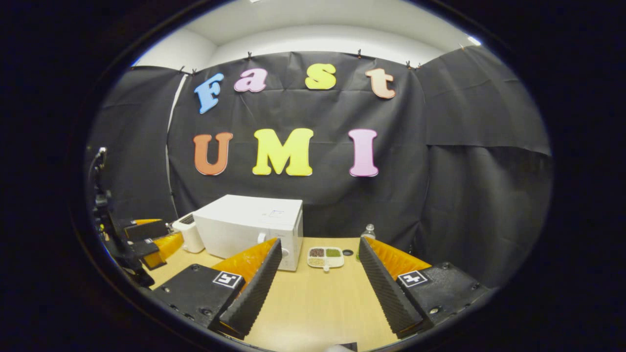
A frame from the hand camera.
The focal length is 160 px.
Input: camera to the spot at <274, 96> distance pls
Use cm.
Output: The estimated depth of the spot at <274, 96> from the camera is 80.4 centimeters.
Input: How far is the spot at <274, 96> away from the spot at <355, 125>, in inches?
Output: The spot at <355, 125> lies at a distance from the spot at <274, 96> of about 20.8 inches.
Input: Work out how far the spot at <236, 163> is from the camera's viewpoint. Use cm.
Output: The camera sees the spot at <236, 163> at a depth of 83.0 centimeters.
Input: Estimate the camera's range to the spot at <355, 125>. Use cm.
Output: The spot at <355, 125> sits 81.6 centimeters from the camera.
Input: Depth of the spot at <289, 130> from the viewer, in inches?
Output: The distance from the camera to the spot at <289, 130> is 33.3 inches.
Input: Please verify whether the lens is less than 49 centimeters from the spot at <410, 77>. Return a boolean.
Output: false
